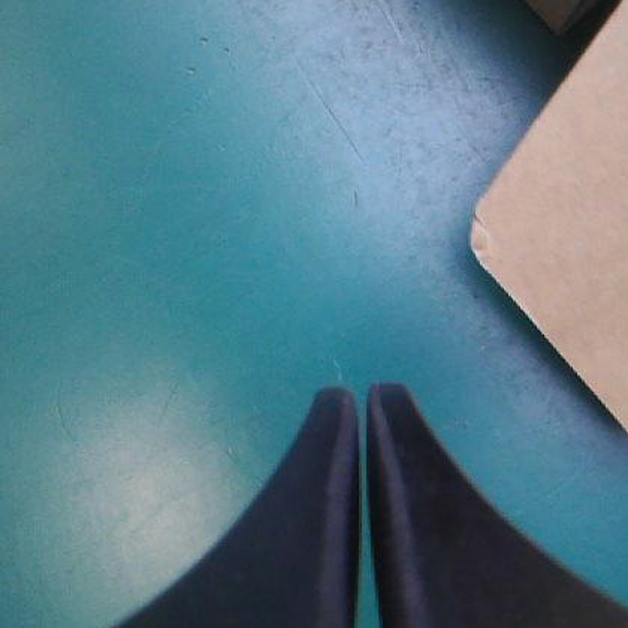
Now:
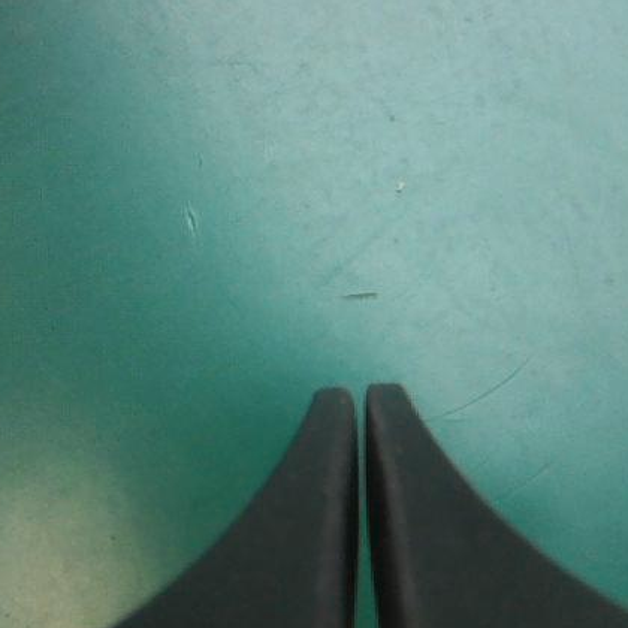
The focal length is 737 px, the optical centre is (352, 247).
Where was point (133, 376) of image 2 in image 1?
hidden
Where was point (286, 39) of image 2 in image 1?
[399, 240]
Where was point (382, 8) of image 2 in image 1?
[468, 215]
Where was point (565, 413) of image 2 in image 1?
[598, 510]
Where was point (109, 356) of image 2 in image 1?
hidden
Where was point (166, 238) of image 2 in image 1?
[322, 385]
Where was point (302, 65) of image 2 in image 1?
[411, 259]
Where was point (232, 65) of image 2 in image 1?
[362, 260]
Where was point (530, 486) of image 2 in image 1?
[572, 559]
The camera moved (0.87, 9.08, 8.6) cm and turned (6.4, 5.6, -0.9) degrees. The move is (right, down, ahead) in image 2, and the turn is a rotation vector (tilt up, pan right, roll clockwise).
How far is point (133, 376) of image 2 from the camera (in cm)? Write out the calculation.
Match in image 1: hidden, so can't triangulate
Estimated depth ≈ 19.6 cm
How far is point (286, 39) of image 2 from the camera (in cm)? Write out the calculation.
Match in image 1: (399, 240)
Lens distortion: small
Without the rotation = (399, 240) rotated by (-6.4, -5.6, 0.9) degrees = (326, 323)
Parallax in y = 323 - 39 = 284 px
Pixels from centre = 323 - 247 = 76 px
Depth = (focal length * move down - pixels from centre * move ahead) / parallax = (737 * 9.08 - 76 * 8.6) / 284 = (6691.96 - 653.6) / 284 = 6038.36 / 284 = 21.3 cm
